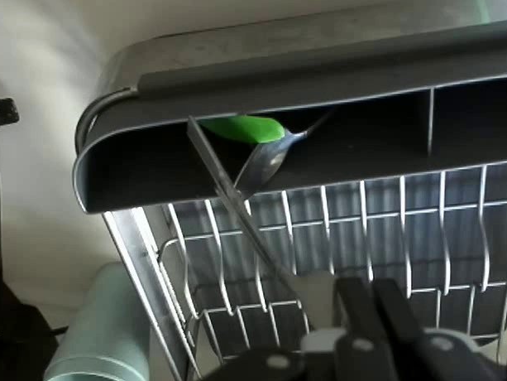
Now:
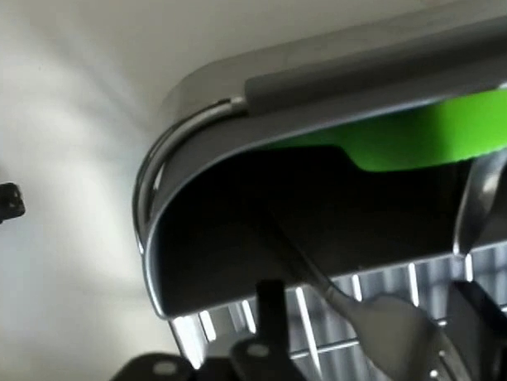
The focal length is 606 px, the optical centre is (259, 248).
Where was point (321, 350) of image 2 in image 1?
[222, 234]
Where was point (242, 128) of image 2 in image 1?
[133, 109]
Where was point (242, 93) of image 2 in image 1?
[136, 85]
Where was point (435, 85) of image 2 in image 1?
[234, 103]
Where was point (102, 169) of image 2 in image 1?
[73, 92]
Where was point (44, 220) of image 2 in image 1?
[34, 123]
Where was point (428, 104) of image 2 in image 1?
[226, 116]
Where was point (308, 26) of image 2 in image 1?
[221, 6]
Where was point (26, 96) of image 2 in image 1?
[20, 38]
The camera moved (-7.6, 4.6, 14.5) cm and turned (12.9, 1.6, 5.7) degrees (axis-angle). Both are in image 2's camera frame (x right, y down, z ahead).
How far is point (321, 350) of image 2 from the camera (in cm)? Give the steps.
Same point in image 1: (222, 234)
Lens distortion: small
Without the rotation = (222, 234) rotated by (-12.9, -1.6, -5.7) degrees = (210, 377)
Shift in x = 210 - 321 = -111 px
Pixels from centre = 210 - 259 = -49 px
Depth = (focal length * move right - pixels from centre * move ahead) / shift = (606 * (-7.6) - (-49) * 14.5) / (-111) = (-4605.6 - (-710.5)) / (-111) = -3895.1 / (-111) = 35.1 cm
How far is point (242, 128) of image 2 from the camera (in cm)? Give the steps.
Same point in image 1: (133, 109)
Lens distortion: small
Without the rotation = (133, 109) rotated by (-12.9, -1.6, -5.7) degrees = (112, 261)
Shift in y = 261 - 128 = 133 px
Pixels from centre = 261 - 248 = 13 px
Depth = (focal length * move down - pixels from centre * move ahead) / shift = (606 * 4.6 - 13 * 14.5) / 133 = (2787.6 - 188.5) / 133 = 2599.1 / 133 = 19.5 cm
